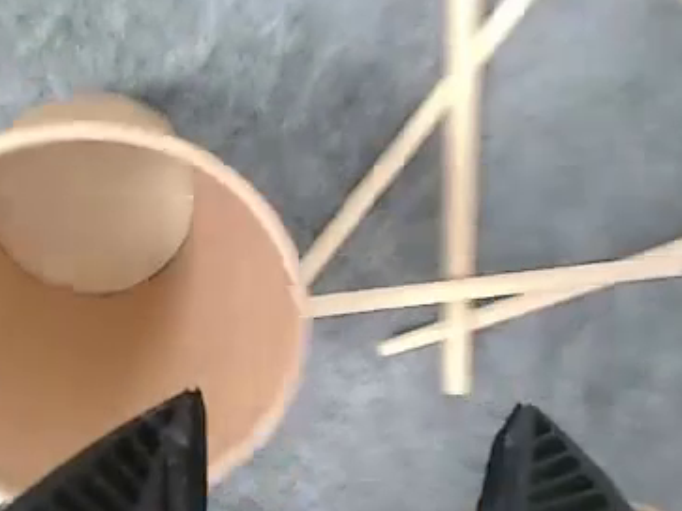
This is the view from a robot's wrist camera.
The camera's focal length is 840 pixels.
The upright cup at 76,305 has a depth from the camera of 0.22m.
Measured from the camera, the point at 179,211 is 0.23m away.
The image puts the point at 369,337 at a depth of 0.24m.
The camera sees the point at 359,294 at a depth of 0.24m.
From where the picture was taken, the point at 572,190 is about 0.24m away.
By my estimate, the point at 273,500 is 0.25m from the camera.
